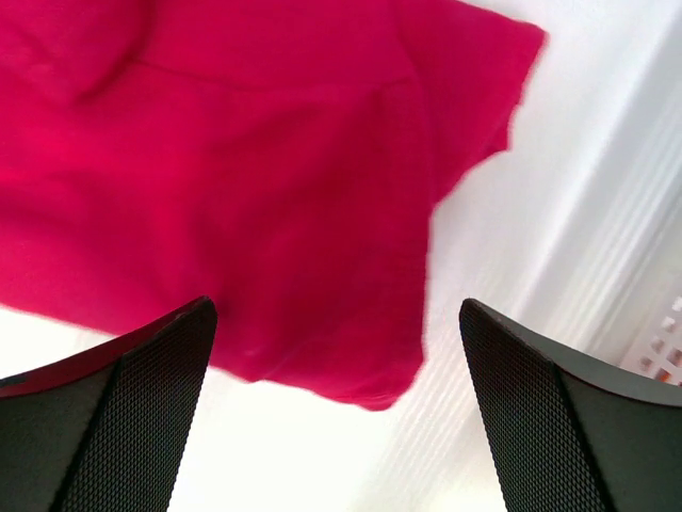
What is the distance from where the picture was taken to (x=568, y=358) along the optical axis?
9.1cm

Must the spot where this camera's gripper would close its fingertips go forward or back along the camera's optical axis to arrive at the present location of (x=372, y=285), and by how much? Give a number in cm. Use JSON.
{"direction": "forward", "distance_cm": 3.3}

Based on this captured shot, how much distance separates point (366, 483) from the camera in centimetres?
22.5

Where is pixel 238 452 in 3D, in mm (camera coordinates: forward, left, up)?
(214, 54, -102)

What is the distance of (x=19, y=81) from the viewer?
154mm

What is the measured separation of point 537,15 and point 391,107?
74 mm

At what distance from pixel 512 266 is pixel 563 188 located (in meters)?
0.043

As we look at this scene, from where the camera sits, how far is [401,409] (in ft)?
0.706

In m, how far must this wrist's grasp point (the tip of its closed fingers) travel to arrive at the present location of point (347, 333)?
0.036

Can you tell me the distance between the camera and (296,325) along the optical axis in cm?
17.8

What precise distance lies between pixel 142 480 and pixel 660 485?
0.102 meters

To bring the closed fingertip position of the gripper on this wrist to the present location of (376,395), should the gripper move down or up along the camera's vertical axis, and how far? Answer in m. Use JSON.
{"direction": "down", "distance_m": 0.047}

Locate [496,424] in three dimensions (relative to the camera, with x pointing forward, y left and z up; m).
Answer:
(0.116, -0.043, -0.047)

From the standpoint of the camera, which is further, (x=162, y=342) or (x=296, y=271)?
(x=296, y=271)

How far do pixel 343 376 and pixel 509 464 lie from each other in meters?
0.089

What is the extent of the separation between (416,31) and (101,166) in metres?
0.137

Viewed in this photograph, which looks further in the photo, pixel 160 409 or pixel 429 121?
pixel 429 121

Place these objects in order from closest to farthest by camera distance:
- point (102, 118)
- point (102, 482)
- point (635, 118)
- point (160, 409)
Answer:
point (102, 482) → point (160, 409) → point (102, 118) → point (635, 118)

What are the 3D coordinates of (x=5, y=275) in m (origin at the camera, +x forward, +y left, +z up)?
(0.166, 0.135, -0.008)

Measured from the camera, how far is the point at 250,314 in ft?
0.579

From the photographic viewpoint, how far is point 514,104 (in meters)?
0.177

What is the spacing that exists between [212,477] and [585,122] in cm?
25.2

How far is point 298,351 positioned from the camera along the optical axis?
181 mm

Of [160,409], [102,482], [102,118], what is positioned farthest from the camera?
[102,118]

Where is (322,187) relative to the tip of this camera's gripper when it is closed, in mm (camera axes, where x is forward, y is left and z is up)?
(24, 6, 46)

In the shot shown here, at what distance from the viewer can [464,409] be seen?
0.715 feet
